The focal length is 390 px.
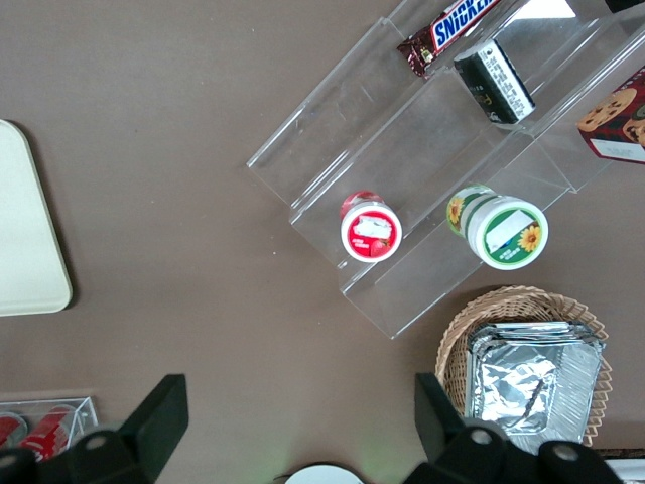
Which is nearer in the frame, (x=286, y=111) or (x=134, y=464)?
(x=134, y=464)

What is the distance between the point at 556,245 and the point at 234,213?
443mm

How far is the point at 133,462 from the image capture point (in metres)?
0.085

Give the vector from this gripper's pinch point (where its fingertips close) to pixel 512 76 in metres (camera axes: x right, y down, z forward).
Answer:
(0.172, -0.199, 0.183)

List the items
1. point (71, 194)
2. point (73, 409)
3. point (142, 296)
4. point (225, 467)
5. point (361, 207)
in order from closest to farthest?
point (361, 207) → point (71, 194) → point (142, 296) → point (73, 409) → point (225, 467)

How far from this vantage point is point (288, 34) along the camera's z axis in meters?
0.453

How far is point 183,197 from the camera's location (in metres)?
0.511

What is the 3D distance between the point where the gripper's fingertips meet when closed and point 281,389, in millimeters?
485

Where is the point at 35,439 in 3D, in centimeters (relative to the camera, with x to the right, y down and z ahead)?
(-41.6, 28.1, 55.0)

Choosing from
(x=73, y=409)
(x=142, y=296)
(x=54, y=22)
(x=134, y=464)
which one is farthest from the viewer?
(x=73, y=409)

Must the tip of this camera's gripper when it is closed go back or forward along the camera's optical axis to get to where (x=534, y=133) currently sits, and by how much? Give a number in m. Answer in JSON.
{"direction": "forward", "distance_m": 0.199}

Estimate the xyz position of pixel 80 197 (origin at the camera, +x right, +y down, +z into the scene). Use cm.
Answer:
(-32.8, -6.0, 51.1)

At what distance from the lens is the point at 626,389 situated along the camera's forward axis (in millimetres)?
604

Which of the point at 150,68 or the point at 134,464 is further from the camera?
the point at 150,68

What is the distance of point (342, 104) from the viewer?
47.6cm

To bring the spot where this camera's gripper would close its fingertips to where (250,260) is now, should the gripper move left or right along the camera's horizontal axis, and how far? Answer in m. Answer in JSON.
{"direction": "left", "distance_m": 0.096}

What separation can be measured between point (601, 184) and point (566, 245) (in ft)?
0.296

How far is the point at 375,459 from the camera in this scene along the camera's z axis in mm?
645

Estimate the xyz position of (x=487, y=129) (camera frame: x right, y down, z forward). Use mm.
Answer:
(199, -141, 481)

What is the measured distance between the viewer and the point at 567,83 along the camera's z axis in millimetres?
396

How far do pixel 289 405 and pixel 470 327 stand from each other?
0.303m

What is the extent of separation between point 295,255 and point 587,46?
16.58 inches

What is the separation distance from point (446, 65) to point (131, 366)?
23.49 inches

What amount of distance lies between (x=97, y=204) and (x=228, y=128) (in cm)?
20.6

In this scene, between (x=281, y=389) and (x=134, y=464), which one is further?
(x=281, y=389)

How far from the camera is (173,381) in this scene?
0.421 feet

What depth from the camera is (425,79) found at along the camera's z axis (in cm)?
46.7
